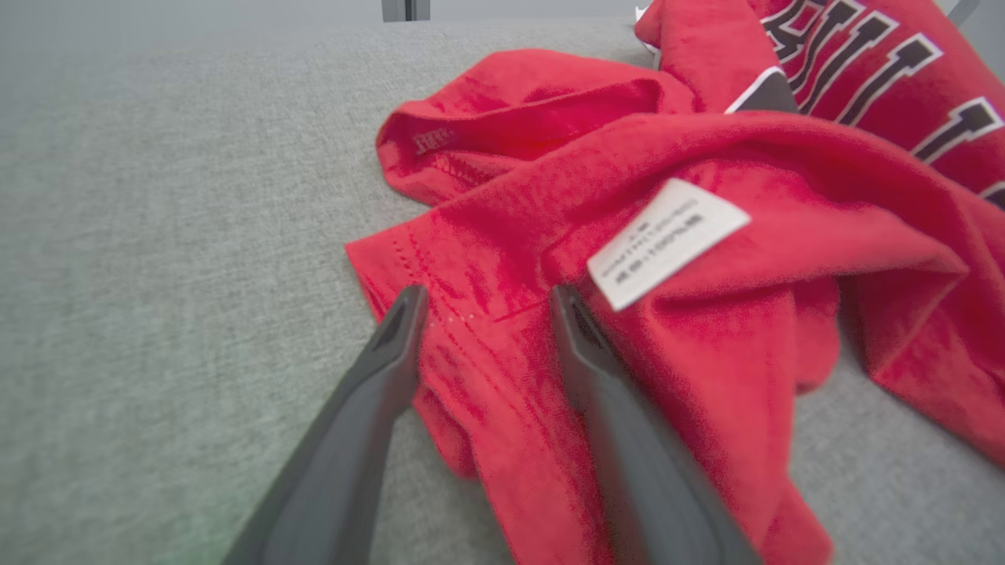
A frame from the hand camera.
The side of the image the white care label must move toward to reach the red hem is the left.
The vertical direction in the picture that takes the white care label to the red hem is down.
